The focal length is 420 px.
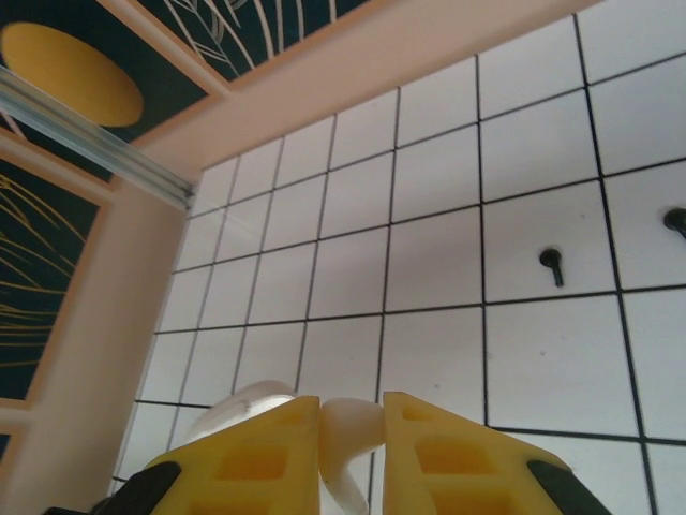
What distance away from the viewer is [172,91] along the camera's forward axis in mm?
596

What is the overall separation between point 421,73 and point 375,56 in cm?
6.1

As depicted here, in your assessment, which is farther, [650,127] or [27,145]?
[27,145]

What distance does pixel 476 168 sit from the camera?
16.56 inches

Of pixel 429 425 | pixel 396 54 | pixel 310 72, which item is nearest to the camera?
pixel 429 425

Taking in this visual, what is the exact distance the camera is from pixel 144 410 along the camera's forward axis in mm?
589

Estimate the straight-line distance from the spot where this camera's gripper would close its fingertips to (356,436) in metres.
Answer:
0.005

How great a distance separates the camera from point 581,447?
11.20 inches

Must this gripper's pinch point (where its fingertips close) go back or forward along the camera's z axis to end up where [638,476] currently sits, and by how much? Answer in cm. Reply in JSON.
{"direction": "forward", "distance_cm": 16.9}

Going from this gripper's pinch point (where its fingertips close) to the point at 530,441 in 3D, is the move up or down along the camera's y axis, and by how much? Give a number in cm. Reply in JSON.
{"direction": "down", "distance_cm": 9.5}

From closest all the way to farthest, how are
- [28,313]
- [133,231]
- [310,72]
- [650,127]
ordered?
[650,127], [310,72], [28,313], [133,231]

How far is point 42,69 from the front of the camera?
1.901ft

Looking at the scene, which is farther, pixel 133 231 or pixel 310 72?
pixel 133 231

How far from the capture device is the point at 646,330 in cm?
28.8

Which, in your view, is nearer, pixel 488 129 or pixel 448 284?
pixel 448 284

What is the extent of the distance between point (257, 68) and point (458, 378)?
0.45 metres

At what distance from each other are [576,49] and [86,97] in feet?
2.12

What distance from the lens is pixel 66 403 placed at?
60.2 cm

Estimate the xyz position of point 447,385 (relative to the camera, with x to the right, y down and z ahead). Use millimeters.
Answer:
(88, 104, 355)

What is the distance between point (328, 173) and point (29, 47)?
425mm

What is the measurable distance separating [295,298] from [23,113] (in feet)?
1.64

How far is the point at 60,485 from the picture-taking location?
0.58 m

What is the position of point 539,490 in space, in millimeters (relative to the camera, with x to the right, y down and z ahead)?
(26, 30, 55)

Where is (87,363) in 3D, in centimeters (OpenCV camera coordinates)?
(-38.5, 15.2, 63.3)

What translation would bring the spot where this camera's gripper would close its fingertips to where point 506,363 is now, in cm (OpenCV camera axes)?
(12.8, 4.6, 24.1)

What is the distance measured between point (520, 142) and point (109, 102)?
57.9 centimetres

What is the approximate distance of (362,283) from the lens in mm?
449
